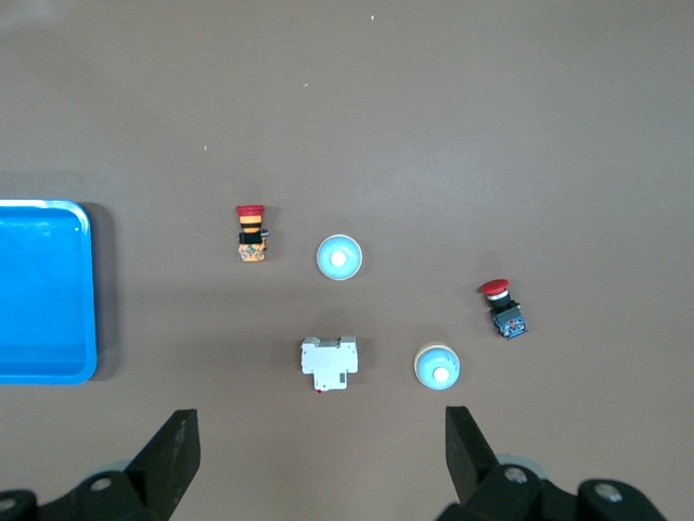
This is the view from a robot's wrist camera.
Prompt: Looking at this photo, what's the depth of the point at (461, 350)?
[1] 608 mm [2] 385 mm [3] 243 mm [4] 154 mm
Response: 1

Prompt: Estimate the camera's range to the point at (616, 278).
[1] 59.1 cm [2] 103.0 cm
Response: 1

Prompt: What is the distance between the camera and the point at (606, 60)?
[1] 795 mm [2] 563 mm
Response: 2

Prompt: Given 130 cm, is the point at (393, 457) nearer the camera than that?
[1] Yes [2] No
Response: 1

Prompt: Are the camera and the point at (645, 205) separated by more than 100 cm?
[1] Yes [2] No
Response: 2

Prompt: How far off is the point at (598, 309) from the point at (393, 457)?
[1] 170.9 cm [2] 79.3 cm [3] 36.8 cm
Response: 3

